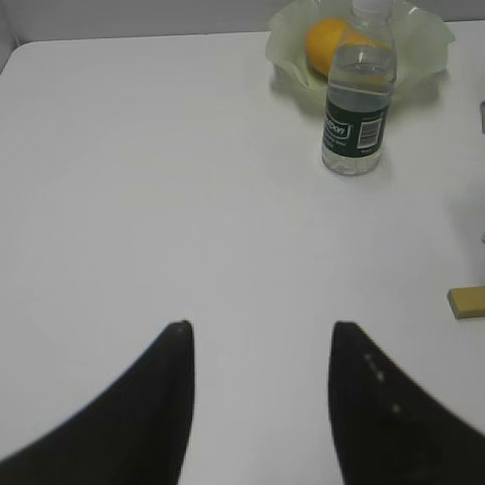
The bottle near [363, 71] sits 13.9 inches from the gripper's fingertips.
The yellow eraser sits 12.4 inches from the gripper's fingertips.
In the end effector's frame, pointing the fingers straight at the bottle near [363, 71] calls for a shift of 3.6 inches to the right and 1.8 inches up.
